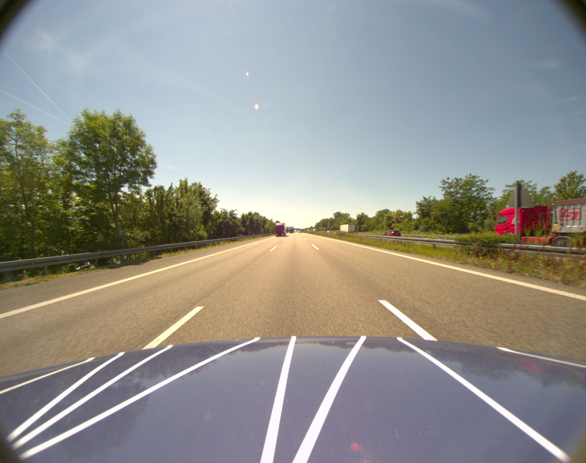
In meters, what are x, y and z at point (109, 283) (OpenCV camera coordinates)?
(-6.57, 1.75, 7.31)

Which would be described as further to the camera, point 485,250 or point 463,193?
point 463,193

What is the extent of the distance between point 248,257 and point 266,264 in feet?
11.4

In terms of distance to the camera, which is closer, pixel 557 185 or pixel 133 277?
pixel 133 277

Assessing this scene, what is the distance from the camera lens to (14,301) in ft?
18.0

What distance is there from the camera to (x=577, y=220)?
14932 mm

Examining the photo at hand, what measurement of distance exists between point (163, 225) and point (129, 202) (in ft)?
11.5

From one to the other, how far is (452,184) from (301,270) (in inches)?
1920

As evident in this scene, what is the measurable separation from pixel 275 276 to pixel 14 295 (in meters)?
7.80

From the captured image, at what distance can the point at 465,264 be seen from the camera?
8708 millimetres

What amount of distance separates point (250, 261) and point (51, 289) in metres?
7.30

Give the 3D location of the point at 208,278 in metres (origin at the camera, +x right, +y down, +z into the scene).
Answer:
(-3.14, 1.63, 7.55)

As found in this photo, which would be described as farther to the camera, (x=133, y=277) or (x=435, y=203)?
(x=435, y=203)

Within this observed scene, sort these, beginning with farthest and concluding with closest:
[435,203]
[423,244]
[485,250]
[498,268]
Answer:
[435,203], [423,244], [485,250], [498,268]

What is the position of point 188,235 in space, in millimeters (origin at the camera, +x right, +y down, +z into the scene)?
(-12213, 222, 23821)

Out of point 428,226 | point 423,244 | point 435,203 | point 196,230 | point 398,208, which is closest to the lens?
point 423,244

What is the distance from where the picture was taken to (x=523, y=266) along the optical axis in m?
6.91

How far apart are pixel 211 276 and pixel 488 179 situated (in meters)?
52.8

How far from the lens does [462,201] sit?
4147cm

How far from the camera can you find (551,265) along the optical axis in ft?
22.3

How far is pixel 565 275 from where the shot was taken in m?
5.59

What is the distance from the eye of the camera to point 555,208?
16.6 meters

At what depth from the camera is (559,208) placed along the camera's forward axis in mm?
16652
